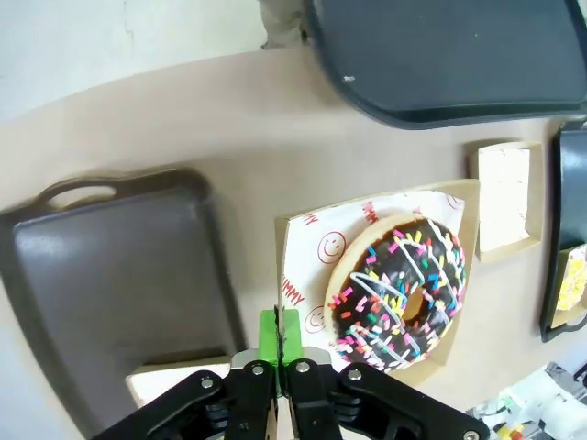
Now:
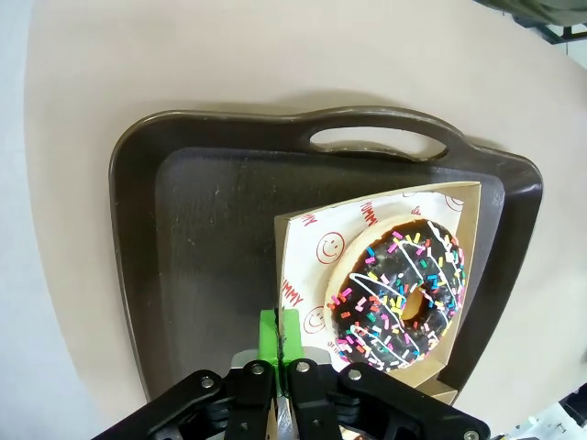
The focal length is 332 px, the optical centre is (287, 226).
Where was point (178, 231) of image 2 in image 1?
[20, 268]
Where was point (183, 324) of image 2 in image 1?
[38, 320]
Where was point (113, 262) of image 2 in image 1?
[3, 290]
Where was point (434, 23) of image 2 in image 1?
[99, 110]
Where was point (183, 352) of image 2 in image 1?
[45, 339]
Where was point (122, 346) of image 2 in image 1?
[21, 339]
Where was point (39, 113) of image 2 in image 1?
out of view
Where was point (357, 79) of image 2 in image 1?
[65, 168]
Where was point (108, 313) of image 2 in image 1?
[10, 319]
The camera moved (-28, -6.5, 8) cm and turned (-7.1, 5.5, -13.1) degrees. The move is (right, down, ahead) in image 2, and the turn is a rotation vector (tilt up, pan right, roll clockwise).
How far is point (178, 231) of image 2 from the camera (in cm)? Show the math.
In image 1: (20, 268)
Lens distortion: too large to triangulate
Depth: about 19.1 cm
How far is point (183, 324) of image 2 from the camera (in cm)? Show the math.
In image 1: (38, 320)
Lens distortion: too large to triangulate
Depth: about 21.5 cm
